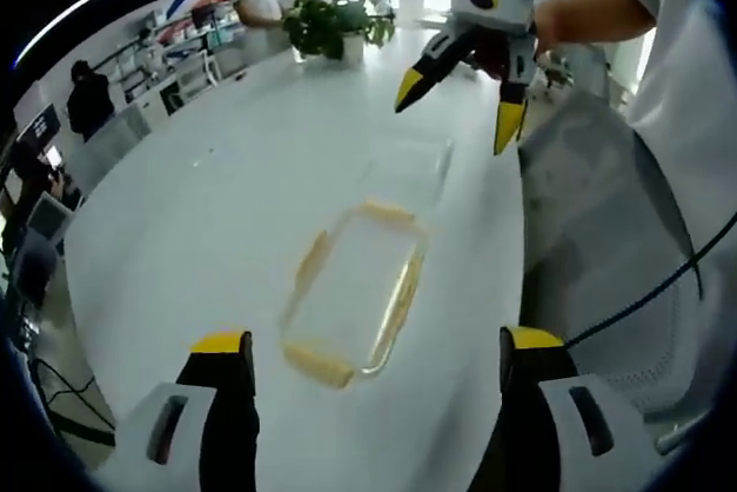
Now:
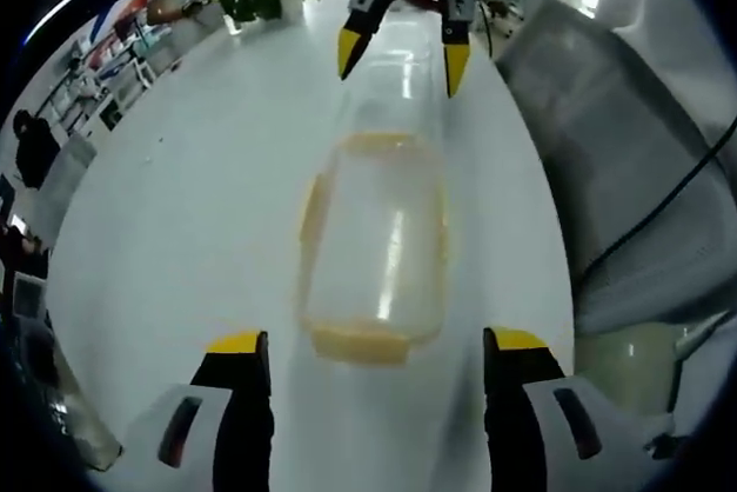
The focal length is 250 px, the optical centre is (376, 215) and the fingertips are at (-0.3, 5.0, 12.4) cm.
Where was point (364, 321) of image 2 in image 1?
[326, 350]
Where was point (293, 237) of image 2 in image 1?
[292, 272]
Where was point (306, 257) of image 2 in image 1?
[298, 291]
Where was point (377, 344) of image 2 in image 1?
[330, 369]
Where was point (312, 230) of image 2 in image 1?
[308, 271]
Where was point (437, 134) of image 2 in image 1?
[435, 219]
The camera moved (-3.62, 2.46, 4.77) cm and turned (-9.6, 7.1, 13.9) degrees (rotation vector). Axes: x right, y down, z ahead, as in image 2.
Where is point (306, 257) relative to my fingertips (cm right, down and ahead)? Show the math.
Match in image 1: (298, 291)
Lens distortion: too large to triangulate
Estimated depth ~ 19.0 cm
Right of the camera ~ -5.6 cm
Down from the camera ~ 3.3 cm
Offset = (right, down, depth) - fingertips = (-5.6, 3.3, 19.0) - (-0.3, 5.0, 12.4) = (-5.3, -1.7, 6.6) cm
Would closing now pinch that exact spot? no
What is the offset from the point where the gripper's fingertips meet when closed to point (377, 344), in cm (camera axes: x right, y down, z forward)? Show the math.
Match in image 1: (330, 369)
Lens distortion: significant, but it mostly cancels in the depth
With the camera's turn undone = (330, 369) rotated by (9.6, -7.1, -13.9) degrees = (334, 328)
Disparity in x = 334 - 377 = -43 px
Pixels from centre = 334 - 376 = -42 px
Depth = (focal length * move right - pixels from centre * move ahead) / disparity = (250 * (-3.62) - (-42) * 4.77) / (-43) = (-905 - (-200.34)) / (-43) = -704.66 / (-43) = 16.4 cm
Right of the camera ~ 0.1 cm
Down from the camera ~ 9.3 cm
Offset = (right, down, depth) - fingertips = (0.1, 9.3, 16.4) - (-0.3, 5.0, 12.4) = (0.4, 4.3, 4.0) cm
Would closing now pinch that exact spot? no
